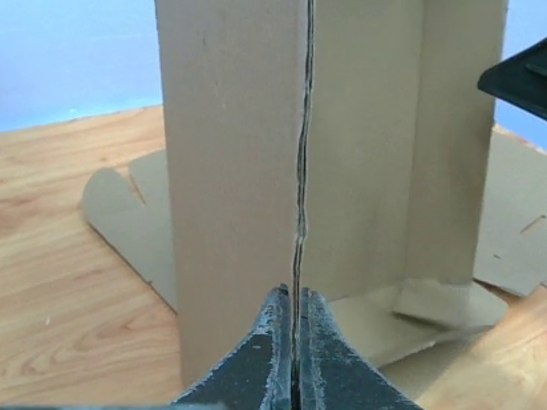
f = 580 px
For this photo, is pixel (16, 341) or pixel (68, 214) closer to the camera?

Pixel (16, 341).

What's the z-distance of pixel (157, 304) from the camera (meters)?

0.458 meters.

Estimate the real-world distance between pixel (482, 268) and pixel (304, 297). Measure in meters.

0.457 meters.

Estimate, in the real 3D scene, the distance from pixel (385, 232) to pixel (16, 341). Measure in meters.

0.277 meters.

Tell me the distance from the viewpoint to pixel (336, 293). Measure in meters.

0.420 meters.

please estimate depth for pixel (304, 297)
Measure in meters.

0.135 meters.

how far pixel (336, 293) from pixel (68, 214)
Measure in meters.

0.271 meters.

